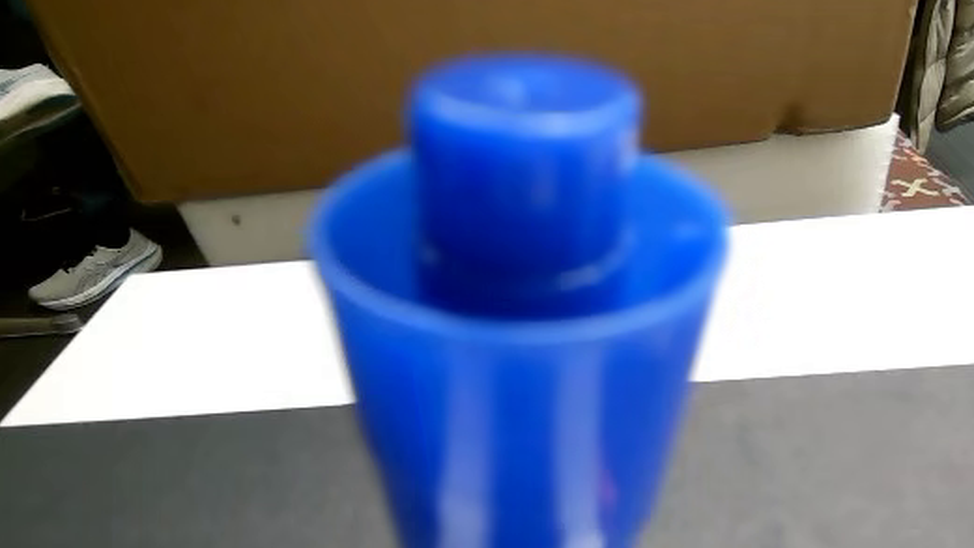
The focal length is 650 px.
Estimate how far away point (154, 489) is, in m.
0.173
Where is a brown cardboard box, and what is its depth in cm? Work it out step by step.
Position in the image: (242, 21)
Opposite edges: (45, 35), (907, 35)
Size in pixels = 907 - 45 = 862 px
Actual size ≈ 40.2 cm
Depth = focal length · actual size / size in pixels = 650 · 40.2 / 862 = 30.3 cm
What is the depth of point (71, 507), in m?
0.172
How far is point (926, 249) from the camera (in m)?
0.204
